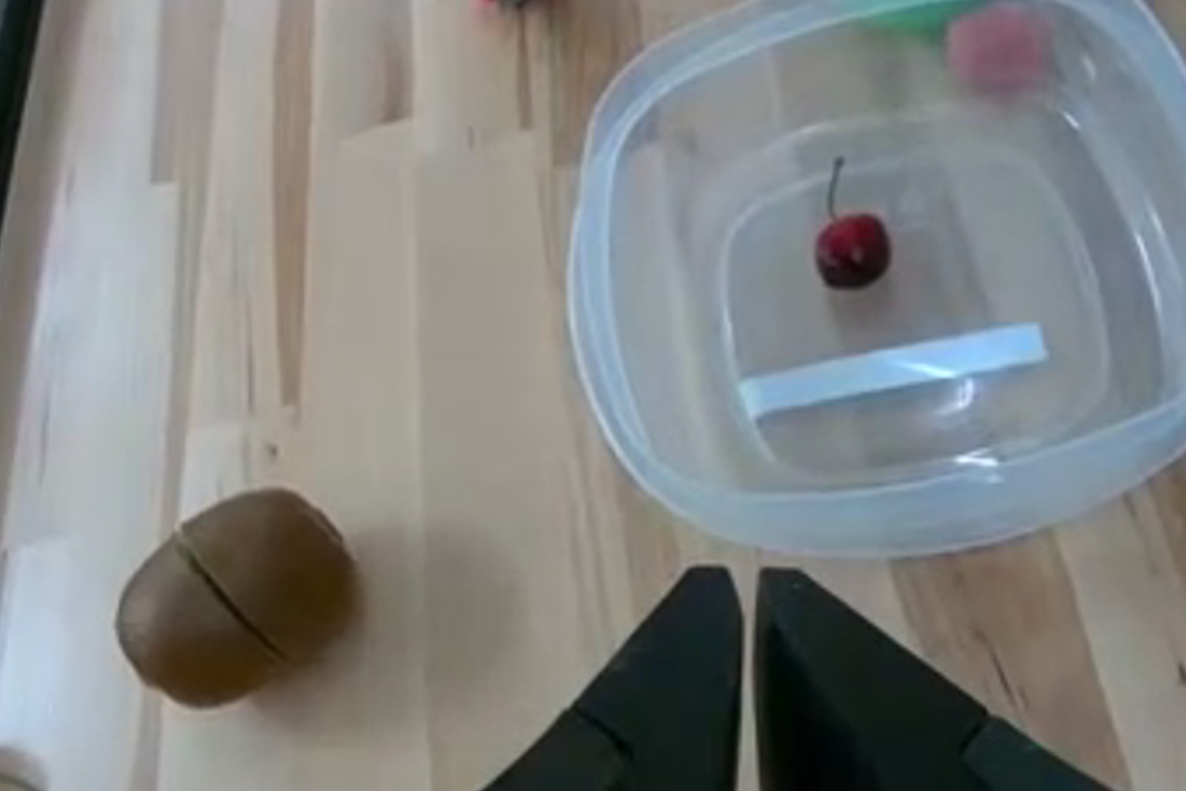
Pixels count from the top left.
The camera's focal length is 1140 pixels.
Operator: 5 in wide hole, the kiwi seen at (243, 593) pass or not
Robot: yep
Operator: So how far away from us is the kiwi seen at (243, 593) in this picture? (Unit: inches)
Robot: 12
